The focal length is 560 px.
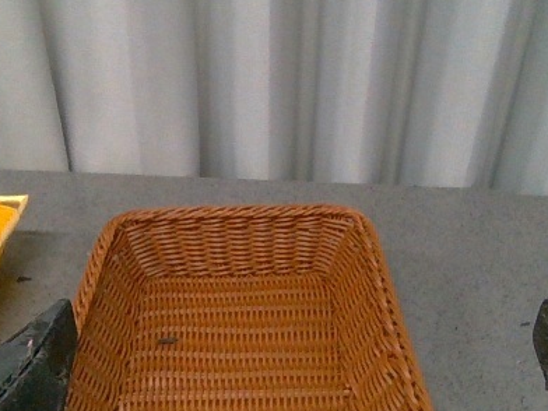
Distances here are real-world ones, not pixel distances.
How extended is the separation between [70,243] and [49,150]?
170mm

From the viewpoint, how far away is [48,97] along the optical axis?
654 mm

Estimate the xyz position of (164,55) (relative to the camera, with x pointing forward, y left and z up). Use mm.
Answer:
(617, 123, 169)

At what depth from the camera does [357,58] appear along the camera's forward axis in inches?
25.23

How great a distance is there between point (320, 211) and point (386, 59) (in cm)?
23.1

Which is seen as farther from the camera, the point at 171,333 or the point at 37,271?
the point at 37,271

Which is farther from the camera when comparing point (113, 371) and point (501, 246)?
point (501, 246)

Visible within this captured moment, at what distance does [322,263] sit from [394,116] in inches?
10.13

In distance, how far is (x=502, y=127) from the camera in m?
0.706

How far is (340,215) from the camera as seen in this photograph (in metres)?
0.518

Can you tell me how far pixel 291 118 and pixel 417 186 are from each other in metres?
0.184

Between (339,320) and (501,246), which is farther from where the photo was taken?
(501,246)

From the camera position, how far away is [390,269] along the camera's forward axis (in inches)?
22.19

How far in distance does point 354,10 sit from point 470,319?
348 mm

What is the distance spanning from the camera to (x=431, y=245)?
60.2 centimetres

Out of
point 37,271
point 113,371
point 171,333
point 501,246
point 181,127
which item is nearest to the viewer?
point 113,371

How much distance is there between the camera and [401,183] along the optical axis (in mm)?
743

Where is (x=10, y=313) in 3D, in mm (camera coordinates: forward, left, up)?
(490, 236, -97)

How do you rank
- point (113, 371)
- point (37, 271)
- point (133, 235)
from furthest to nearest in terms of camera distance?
point (37, 271) → point (133, 235) → point (113, 371)

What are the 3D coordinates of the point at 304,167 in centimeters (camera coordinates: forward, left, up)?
(73.8, -3.9, 5.1)

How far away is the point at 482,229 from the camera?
0.633 metres

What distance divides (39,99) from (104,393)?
399 millimetres

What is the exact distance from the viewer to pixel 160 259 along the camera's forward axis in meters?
0.519
